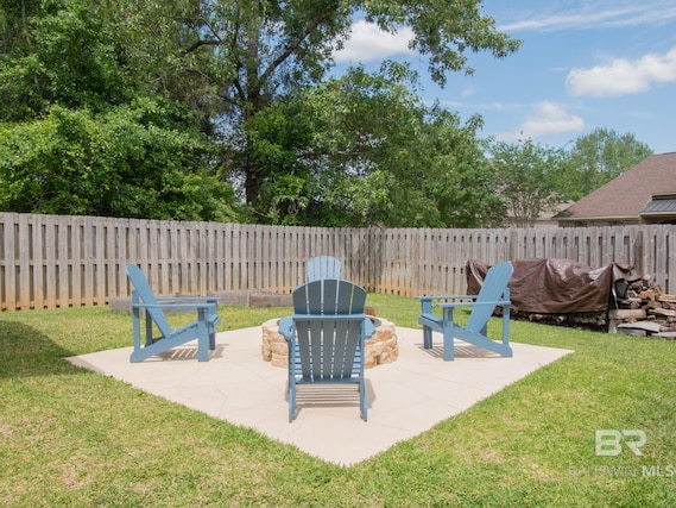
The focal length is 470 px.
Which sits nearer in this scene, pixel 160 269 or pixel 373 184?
pixel 160 269

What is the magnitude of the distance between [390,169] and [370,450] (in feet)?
45.0

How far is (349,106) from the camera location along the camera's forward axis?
14.5 metres

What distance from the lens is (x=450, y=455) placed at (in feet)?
10.00

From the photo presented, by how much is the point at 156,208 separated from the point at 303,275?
14.4 ft

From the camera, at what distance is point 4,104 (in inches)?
466

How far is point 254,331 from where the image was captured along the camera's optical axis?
7.37 m

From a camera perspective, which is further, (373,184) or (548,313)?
(373,184)

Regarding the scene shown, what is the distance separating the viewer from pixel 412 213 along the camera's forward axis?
61.9 ft

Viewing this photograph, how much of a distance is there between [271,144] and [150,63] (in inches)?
161

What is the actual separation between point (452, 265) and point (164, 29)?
10.5m

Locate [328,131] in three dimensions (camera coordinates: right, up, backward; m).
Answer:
(-0.30, 3.80, -14.62)

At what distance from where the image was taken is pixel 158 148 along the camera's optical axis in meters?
12.7

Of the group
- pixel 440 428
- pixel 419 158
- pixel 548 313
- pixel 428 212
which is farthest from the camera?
pixel 428 212

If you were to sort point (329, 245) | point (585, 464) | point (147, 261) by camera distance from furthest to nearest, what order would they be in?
point (329, 245)
point (147, 261)
point (585, 464)

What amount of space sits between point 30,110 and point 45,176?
2448 mm

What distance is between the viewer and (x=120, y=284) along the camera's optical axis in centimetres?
997

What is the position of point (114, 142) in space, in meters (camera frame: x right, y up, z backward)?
(-5.23, 2.62, -10.98)

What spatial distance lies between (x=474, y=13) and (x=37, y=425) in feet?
55.4

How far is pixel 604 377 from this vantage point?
4.83 meters

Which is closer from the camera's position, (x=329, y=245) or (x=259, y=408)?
(x=259, y=408)

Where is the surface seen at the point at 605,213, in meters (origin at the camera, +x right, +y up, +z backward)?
(12.84, 1.94, -22.74)

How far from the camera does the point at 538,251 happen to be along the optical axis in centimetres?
998
